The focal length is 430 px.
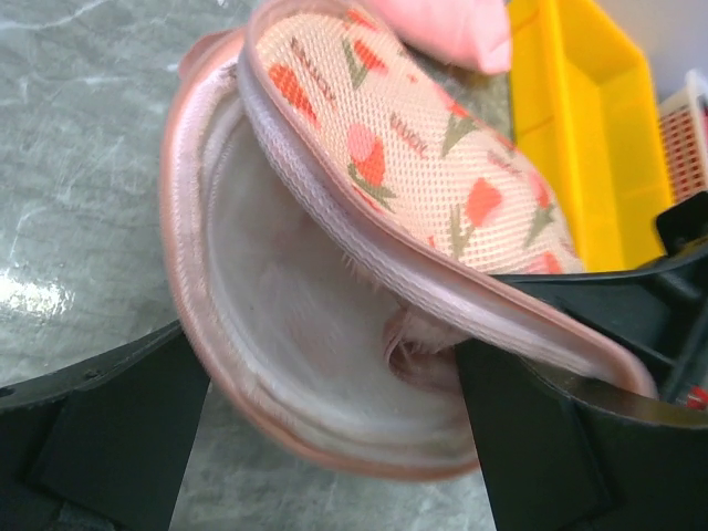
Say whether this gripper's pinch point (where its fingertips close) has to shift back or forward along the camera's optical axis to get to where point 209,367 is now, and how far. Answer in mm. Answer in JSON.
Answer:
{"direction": "back", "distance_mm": 28}

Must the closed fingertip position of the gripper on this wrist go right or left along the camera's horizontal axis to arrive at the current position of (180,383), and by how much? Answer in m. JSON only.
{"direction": "left", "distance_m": 0.041}

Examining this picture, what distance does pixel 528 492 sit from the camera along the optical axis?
0.286 feet

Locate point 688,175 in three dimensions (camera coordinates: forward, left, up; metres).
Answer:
(0.511, -0.401, 0.111)

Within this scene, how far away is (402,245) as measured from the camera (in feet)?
0.333

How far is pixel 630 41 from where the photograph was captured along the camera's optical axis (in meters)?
0.539

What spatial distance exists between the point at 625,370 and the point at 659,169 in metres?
0.536

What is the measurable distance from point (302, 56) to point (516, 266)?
0.119 m

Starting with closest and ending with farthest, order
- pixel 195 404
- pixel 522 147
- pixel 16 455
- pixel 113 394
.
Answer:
pixel 16 455, pixel 113 394, pixel 195 404, pixel 522 147

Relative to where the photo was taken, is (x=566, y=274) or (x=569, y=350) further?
(x=566, y=274)

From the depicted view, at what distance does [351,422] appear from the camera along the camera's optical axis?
13.6 cm

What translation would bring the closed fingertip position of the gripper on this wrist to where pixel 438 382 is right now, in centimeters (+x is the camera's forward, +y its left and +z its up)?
(-0.7, -3.4, -2.0)

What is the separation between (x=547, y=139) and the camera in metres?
0.398

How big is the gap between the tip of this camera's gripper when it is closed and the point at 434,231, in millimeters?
51

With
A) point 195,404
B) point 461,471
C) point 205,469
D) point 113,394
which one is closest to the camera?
point 113,394

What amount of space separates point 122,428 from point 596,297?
0.181 m

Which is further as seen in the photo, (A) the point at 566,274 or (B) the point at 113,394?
(A) the point at 566,274

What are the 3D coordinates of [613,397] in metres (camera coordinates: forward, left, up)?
(0.078, -0.047, -0.023)

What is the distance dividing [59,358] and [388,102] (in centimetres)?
17.3

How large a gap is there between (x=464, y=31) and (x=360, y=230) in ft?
1.042

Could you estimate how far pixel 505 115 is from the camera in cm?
44.2

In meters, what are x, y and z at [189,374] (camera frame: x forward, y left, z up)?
(0.124, 0.047, -0.030)

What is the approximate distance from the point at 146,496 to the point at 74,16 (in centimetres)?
23.1

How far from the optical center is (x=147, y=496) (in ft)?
0.328

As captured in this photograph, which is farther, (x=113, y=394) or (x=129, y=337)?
(x=129, y=337)

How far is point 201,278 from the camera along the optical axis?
0.121m

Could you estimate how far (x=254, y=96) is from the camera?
0.355 feet
